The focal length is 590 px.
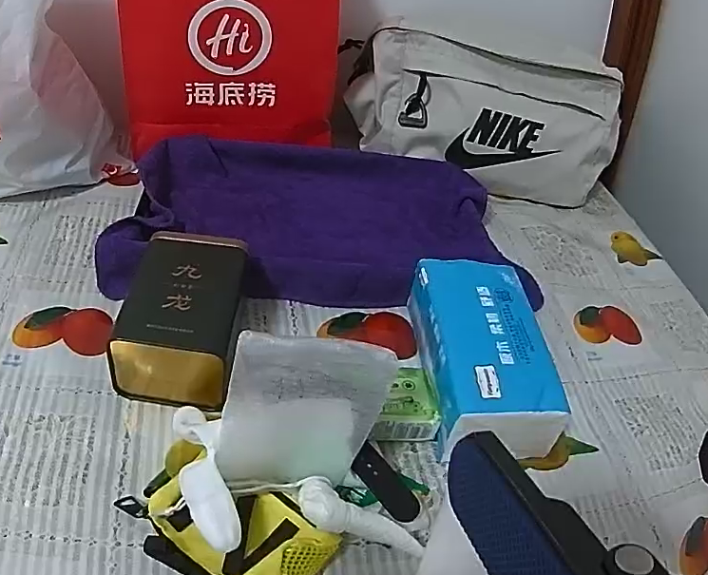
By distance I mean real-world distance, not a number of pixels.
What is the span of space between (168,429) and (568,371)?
336 millimetres

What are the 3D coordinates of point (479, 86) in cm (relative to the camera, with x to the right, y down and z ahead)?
(15.3, -22.4, 63.6)

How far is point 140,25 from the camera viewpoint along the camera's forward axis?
521 millimetres

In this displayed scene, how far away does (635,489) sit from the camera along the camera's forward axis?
1.316 ft

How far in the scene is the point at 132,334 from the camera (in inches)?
14.05

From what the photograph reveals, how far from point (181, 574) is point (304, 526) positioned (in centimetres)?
7.8

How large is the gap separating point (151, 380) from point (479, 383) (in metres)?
0.22

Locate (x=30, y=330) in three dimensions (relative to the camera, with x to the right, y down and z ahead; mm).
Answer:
(-256, 37, 416)

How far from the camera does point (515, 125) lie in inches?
25.49

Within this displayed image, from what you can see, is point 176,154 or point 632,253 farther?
point 632,253

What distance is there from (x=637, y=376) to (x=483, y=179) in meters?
0.29

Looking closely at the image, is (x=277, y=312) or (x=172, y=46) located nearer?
(x=277, y=312)

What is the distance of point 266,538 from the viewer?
30.1 cm

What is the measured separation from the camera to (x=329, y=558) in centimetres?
31.9

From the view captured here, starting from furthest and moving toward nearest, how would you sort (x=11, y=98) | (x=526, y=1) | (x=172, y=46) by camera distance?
1. (x=526, y=1)
2. (x=172, y=46)
3. (x=11, y=98)

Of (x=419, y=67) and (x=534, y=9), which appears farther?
(x=534, y=9)

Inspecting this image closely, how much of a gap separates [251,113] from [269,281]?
0.23 m

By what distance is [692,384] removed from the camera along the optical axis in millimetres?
503

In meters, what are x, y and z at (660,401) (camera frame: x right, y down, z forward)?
(0.288, 0.103, 0.480)

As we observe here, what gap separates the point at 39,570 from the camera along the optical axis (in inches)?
10.92

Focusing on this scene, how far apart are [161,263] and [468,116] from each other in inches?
15.73

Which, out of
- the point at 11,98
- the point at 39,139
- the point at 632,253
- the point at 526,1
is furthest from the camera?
the point at 526,1

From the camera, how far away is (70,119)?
51.7 cm
